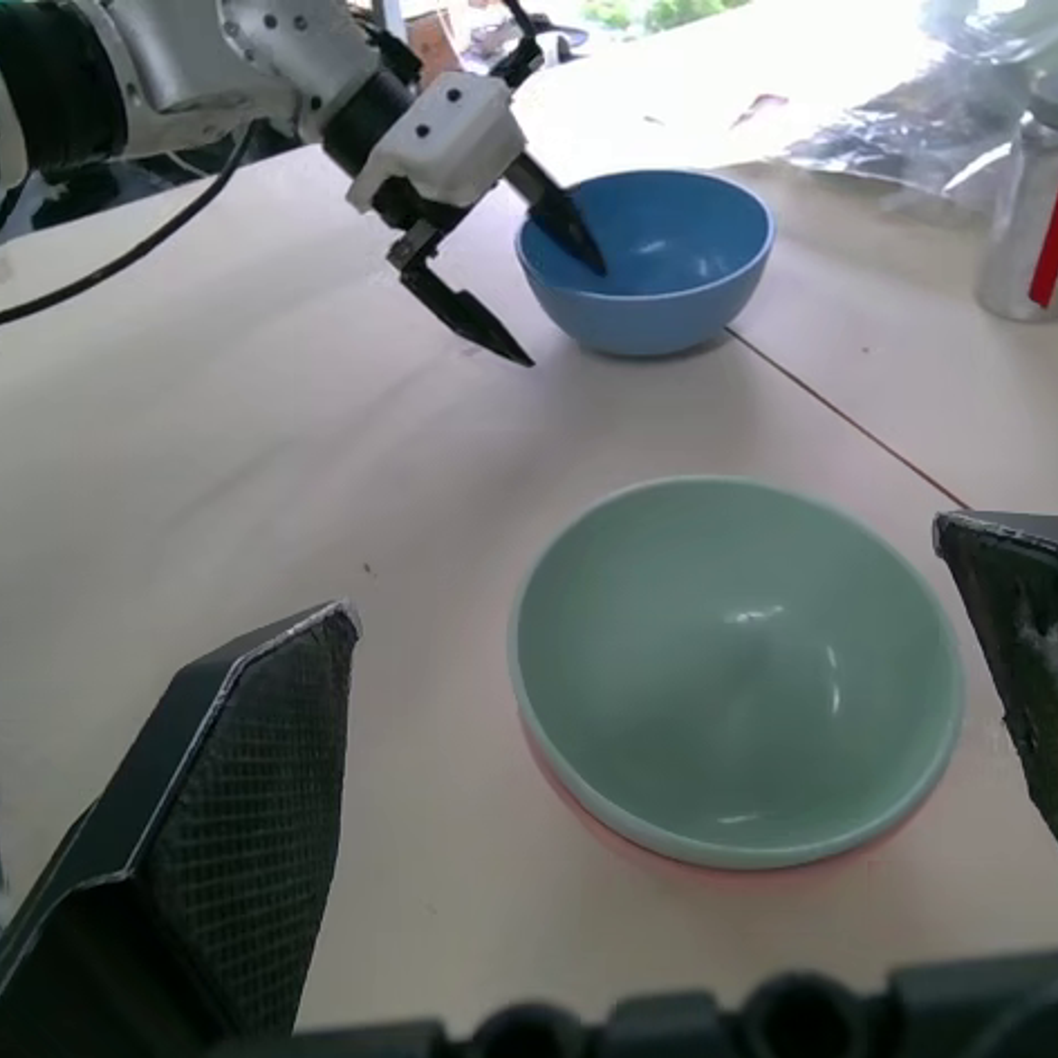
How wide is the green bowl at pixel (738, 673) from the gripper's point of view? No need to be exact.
126 millimeters

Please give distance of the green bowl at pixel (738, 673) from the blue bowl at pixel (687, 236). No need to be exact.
303 millimeters

